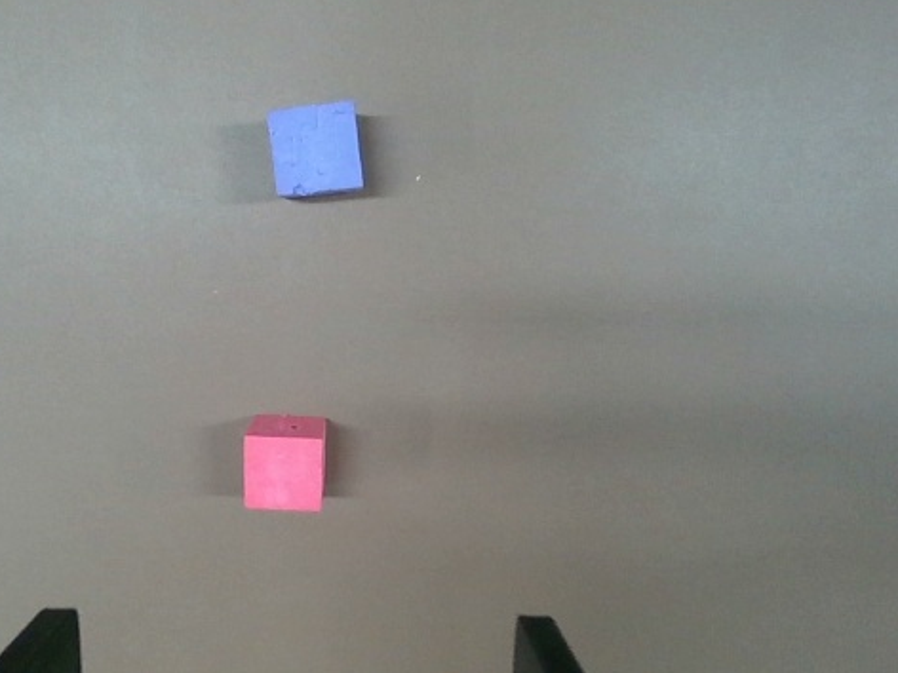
Input: Compared with the right side of the image, does the left side show more or less of the purple-blue block at column 314, row 137?
Output: more
Input: If this photo were flipped top-to-bottom, on which side would the purple-blue block at column 314, row 137 appear, left or right?
Output: left
